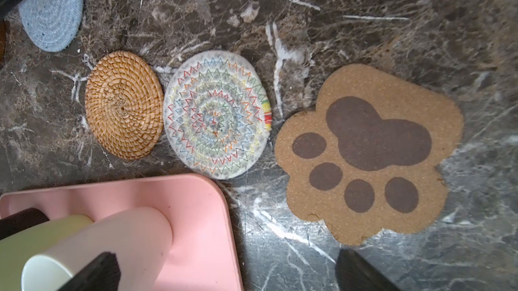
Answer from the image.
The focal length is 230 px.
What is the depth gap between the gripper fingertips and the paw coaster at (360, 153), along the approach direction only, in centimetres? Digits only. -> 8.2
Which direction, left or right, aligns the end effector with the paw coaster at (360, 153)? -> right
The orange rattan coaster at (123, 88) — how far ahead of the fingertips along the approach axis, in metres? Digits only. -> 0.170
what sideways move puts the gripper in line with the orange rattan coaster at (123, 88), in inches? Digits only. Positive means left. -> 4.4
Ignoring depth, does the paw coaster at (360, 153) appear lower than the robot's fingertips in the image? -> no
